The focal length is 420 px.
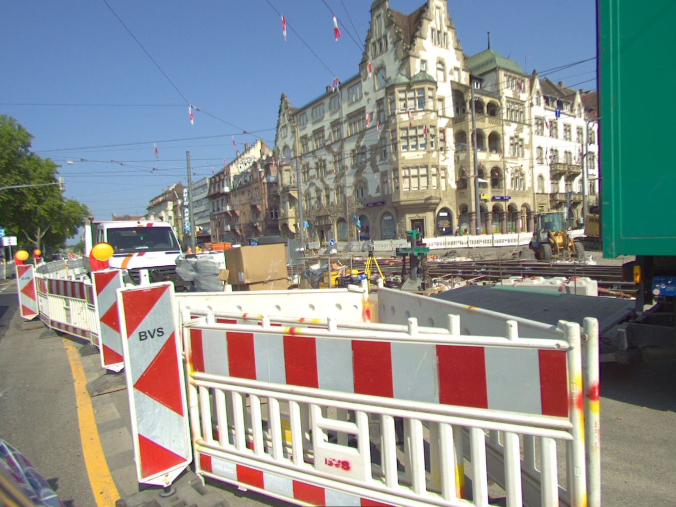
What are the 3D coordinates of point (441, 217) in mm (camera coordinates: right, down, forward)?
(10290, -3484, 41576)

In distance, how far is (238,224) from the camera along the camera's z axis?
78760 mm

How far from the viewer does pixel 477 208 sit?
35.5m

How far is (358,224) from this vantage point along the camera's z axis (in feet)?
138

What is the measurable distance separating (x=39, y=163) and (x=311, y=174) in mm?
31677

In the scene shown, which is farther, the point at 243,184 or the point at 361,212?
the point at 243,184

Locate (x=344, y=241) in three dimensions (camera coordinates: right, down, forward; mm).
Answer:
(887, -1469, 51300)

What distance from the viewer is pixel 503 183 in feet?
143

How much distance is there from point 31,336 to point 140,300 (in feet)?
17.8

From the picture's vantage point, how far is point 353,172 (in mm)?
47264

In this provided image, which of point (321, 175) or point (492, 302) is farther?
point (321, 175)

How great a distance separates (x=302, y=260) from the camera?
47.6 feet

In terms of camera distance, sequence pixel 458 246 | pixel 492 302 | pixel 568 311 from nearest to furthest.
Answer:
pixel 568 311, pixel 492 302, pixel 458 246

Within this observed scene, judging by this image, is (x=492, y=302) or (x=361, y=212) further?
(x=361, y=212)

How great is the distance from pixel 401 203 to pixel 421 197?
2.00 metres

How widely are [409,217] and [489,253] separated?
1213 centimetres

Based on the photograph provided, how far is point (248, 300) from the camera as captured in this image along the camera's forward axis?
16.9 feet

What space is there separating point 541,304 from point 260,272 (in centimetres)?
339

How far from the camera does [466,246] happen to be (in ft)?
118

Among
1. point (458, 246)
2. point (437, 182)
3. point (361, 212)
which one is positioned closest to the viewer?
point (458, 246)

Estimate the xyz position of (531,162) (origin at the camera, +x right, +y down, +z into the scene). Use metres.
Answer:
(21.66, -9.90, 46.54)

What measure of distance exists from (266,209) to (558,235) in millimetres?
51124

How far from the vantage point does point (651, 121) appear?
2.86 m
